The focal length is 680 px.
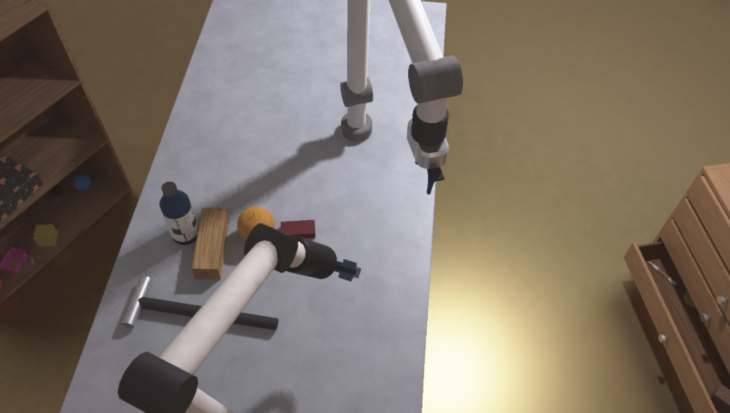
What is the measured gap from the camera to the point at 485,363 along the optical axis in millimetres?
2312

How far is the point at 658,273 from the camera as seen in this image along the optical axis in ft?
7.775

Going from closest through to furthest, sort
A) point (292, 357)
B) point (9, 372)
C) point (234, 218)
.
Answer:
1. point (292, 357)
2. point (234, 218)
3. point (9, 372)

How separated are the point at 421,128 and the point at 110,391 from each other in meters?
0.805

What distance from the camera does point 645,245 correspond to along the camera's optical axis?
2341 mm

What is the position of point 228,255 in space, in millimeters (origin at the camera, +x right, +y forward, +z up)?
(-304, 1510, -110)

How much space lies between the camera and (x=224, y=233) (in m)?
1.506

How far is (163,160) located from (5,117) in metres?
0.800

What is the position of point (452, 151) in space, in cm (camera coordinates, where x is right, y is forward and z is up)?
(36.7, 285.3, 23.0)

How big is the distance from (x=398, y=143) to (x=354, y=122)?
0.125m

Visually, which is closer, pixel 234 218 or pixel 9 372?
pixel 234 218

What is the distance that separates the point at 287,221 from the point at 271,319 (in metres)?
0.248

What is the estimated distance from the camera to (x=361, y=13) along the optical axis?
138.5 cm

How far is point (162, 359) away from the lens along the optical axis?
739mm

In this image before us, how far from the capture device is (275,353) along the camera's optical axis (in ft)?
4.522

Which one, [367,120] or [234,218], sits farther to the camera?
[367,120]

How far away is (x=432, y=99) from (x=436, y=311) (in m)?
1.524

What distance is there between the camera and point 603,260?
255.4 cm

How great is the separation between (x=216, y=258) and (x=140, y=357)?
2.401ft

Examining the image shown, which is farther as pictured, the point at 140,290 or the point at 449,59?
the point at 140,290

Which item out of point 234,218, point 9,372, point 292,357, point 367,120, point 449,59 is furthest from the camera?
point 9,372

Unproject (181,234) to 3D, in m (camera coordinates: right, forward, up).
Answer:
(-0.403, 1.488, -0.061)

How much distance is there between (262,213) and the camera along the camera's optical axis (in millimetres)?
1488
